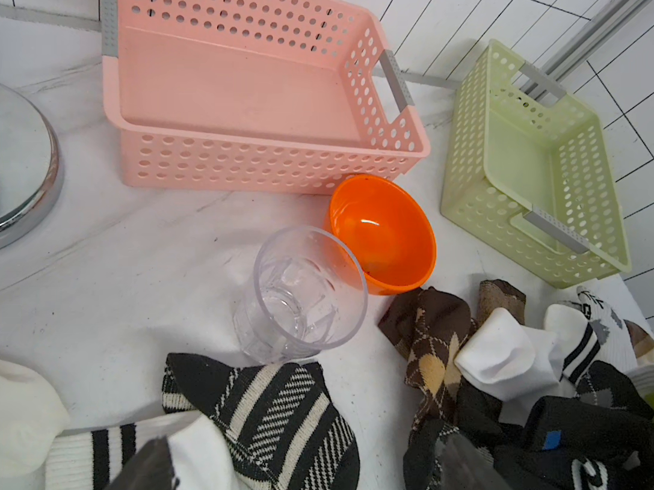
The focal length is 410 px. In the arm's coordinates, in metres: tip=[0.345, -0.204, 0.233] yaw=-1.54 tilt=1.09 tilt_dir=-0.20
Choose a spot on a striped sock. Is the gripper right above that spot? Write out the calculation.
Striped sock: at (290, 439)
Spot straight below the gripper: (157, 484)
Error right in the picture ≈ 0.082 m
Error up in the picture ≈ 0.025 m
Picture right, in the arm's axes = (cos(yaw), sin(yaw)) = (cos(-1.54), sin(-1.54)) = (0.031, -1.000)
Picture up, in the arm's axes = (-sin(yaw), cos(yaw)) = (1.000, 0.031)
Move = error right × picture right + error up × picture up = 0.082 × (0.031, -1.000) + 0.025 × (1.000, 0.031) = (0.028, -0.081) m
Target = tip + move = (0.345, -0.204) + (0.028, -0.081) = (0.373, -0.285) m
Length of the move = √(0.028² + (-0.081)²) = 0.086 m
Lined up (within 0.02 m)? 0.086 ≥ 0.02, so no
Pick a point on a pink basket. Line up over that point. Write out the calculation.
Pink basket: at (242, 98)
Spot straight below the gripper: (157, 484)
Error right in the picture ≈ 0.029 m
Error up in the picture ≈ 0.336 m
Picture right, in the arm's axes = (cos(yaw), sin(yaw)) = (cos(-1.54), sin(-1.54)) = (0.031, -1.000)
Picture up, in the arm's axes = (-sin(yaw), cos(yaw)) = (1.000, 0.031)
Move = error right × picture right + error up × picture up = 0.029 × (0.031, -1.000) + 0.336 × (1.000, 0.031) = (0.337, -0.019) m
Target = tip + move = (0.345, -0.204) + (0.337, -0.019) = (0.682, -0.223) m
Length of the move = √(0.337² + (-0.019)²) = 0.338 m
Lined up already (within 0.02 m)? 0.338 ≥ 0.02, so no
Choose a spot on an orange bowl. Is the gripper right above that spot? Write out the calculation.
Orange bowl: at (378, 221)
Spot straight below the gripper: (157, 484)
Error right in the picture ≈ 0.174 m
Error up in the picture ≈ 0.214 m
Picture right, in the arm's axes = (cos(yaw), sin(yaw)) = (cos(-1.54), sin(-1.54)) = (0.031, -1.000)
Picture up, in the arm's axes = (-sin(yaw), cos(yaw)) = (1.000, 0.031)
Move = error right × picture right + error up × picture up = 0.174 × (0.031, -1.000) + 0.214 × (1.000, 0.031) = (0.219, -0.167) m
Target = tip + move = (0.345, -0.204) + (0.219, -0.167) = (0.564, -0.371) m
Length of the move = √(0.219² + (-0.167)²) = 0.275 m
Lined up (within 0.02 m)? 0.275 ≥ 0.02, so no
